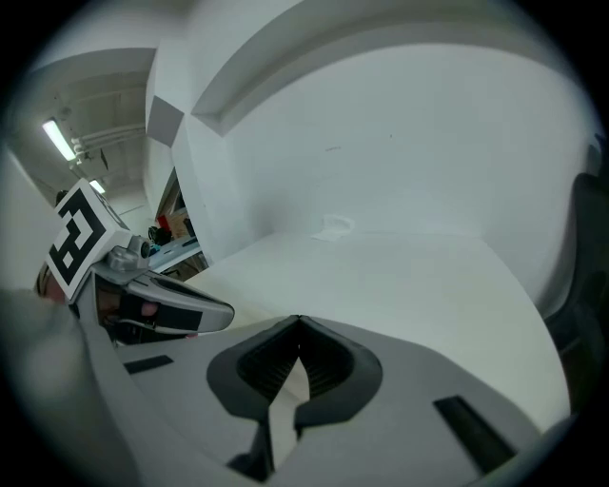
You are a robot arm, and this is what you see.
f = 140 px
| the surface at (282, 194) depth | 584 mm. |
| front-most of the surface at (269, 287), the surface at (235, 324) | The surface at (235, 324). |
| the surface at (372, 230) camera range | 443 mm. |
